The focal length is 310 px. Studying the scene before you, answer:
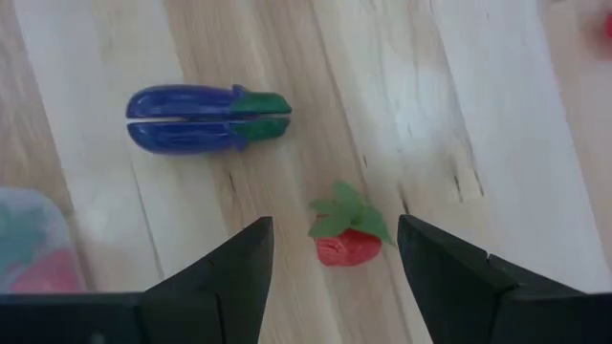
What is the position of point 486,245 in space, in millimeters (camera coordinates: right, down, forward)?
(87, 35, 151)

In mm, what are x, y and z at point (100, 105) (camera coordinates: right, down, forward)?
(-117, -39, 174)

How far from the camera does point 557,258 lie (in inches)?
5.78

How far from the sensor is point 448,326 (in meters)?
0.08

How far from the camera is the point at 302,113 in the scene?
16.0cm

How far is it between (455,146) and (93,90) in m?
0.20

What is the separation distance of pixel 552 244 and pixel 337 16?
0.15 metres

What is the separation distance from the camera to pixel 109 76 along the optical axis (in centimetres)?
17.3

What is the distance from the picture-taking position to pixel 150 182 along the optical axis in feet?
0.57

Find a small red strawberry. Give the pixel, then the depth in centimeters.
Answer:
[349,242], 12.6 centimeters

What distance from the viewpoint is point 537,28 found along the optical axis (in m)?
0.14

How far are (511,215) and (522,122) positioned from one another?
1.75 inches

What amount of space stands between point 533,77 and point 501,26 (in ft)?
0.09

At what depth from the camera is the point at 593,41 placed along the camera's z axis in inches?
5.52

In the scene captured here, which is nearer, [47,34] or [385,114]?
[385,114]

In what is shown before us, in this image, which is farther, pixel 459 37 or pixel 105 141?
pixel 105 141

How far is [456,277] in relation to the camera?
0.07 metres
